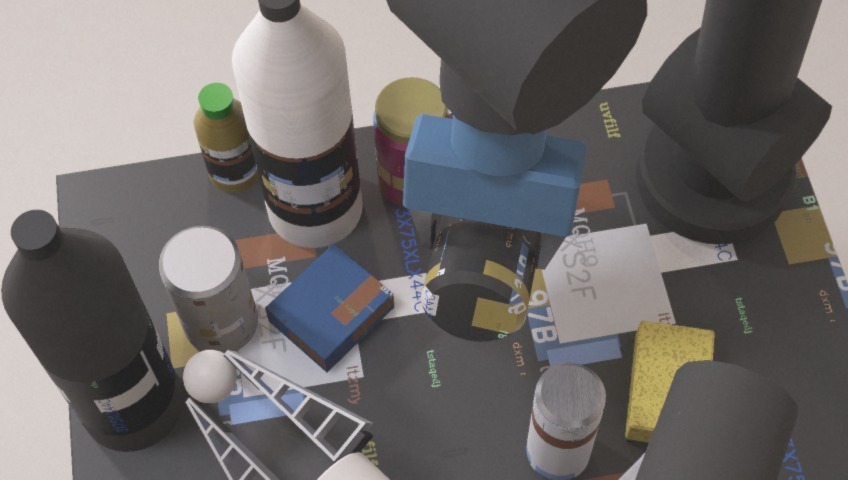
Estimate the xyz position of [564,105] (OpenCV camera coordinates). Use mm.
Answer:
(85, -81, 802)

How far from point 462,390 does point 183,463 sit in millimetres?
244

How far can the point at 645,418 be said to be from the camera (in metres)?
1.092

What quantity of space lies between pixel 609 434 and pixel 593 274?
0.151 metres

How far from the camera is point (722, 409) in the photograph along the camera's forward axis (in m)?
0.698

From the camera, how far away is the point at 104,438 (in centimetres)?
110.1

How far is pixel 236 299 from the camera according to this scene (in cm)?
109.3

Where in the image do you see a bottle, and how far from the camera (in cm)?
(224,139), 116.6 cm

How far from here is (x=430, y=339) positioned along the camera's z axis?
1.169 m

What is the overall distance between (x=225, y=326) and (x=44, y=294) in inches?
9.35

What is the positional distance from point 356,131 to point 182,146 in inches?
39.91

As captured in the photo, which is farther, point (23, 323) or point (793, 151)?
point (793, 151)

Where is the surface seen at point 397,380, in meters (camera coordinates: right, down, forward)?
(-0.023, 0.121, 1.151)

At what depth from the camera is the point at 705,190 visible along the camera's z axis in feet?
3.885

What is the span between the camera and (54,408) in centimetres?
200.9

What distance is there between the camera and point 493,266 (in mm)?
923

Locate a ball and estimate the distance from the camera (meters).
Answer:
(209, 376), 0.978 meters

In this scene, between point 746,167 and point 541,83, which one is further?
point 746,167

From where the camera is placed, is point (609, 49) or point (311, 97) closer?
point (609, 49)
